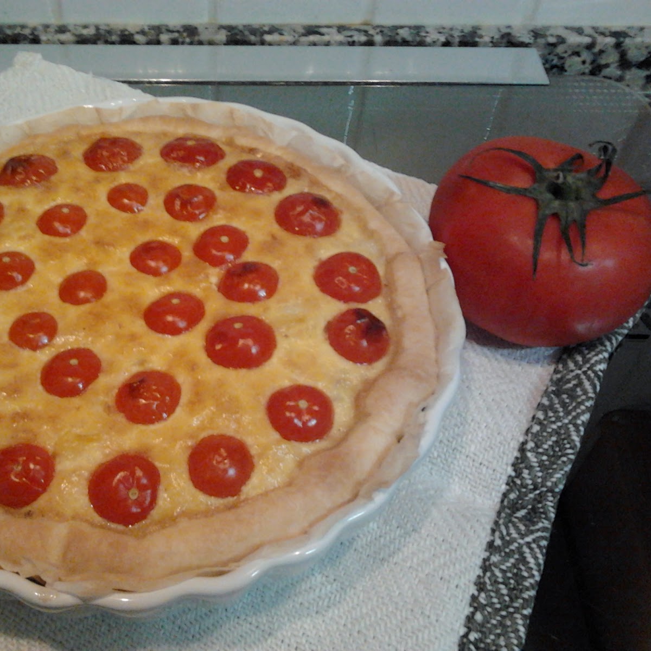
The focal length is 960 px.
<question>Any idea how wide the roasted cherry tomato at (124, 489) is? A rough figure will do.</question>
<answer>The breadth of the roasted cherry tomato at (124, 489) is about 3 cm.</answer>
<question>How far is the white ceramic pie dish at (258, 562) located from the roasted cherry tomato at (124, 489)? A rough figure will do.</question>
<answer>distance from the white ceramic pie dish at (258, 562) to the roasted cherry tomato at (124, 489) is roughly 6 cm</answer>
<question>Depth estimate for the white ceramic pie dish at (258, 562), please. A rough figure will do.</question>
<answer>From the viewpoint of this photo, the white ceramic pie dish at (258, 562) is 36 cm away.</answer>
